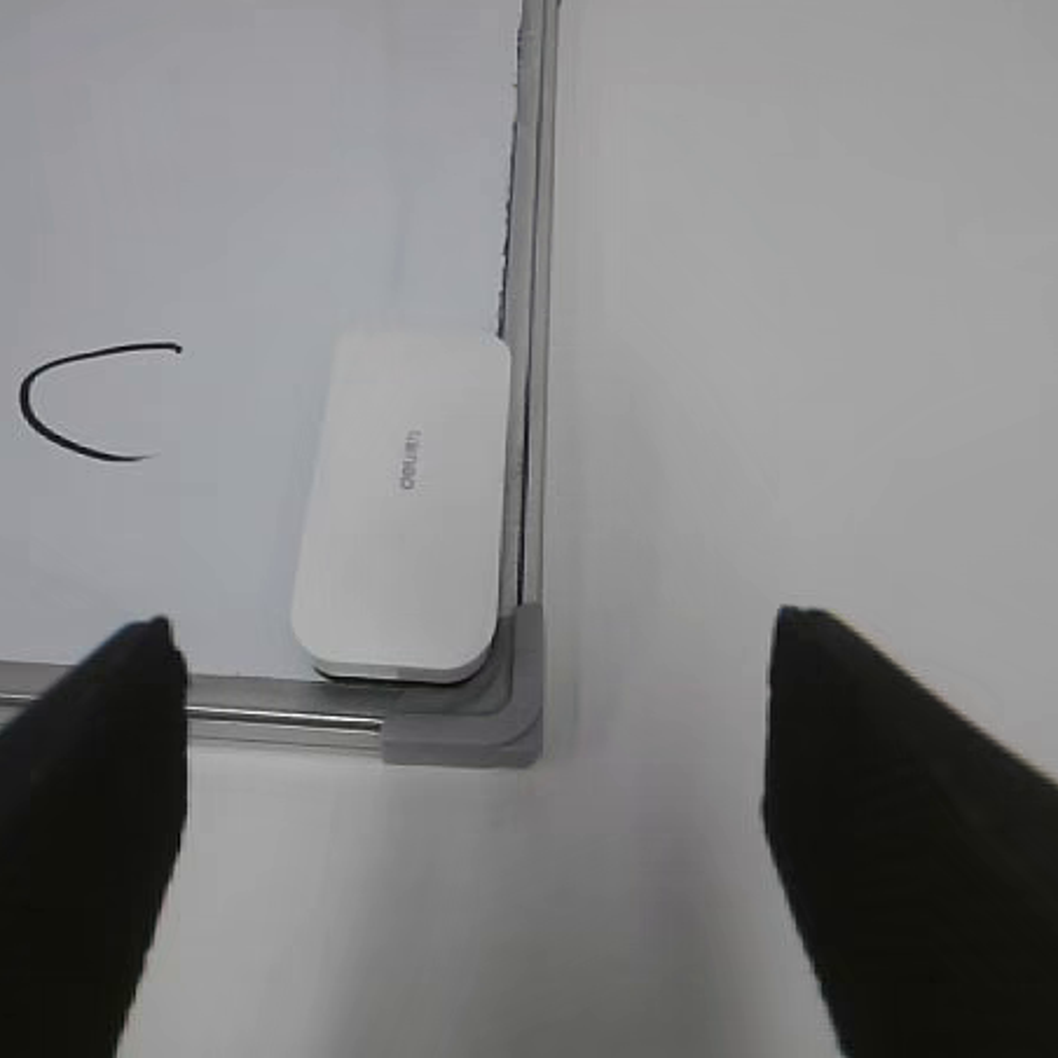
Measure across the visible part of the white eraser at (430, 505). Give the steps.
Actual span ≈ 6.2 cm
Edges: (310, 499), (502, 510)
Apparent span = √((502 − 310)² + (510 − 499)²) = 192 px
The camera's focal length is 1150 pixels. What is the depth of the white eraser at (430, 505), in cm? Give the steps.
Distance = focal length × actual span / apparent span = 1150 × 6.2 / 192 = 37.1 cm
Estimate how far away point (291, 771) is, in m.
0.34
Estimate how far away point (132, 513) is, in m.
0.39
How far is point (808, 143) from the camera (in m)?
0.52
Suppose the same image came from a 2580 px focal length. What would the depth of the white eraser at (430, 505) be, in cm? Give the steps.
Distance = focal length × actual span / apparent span = 2580 × 6.2 / 192 = 83.3 cm
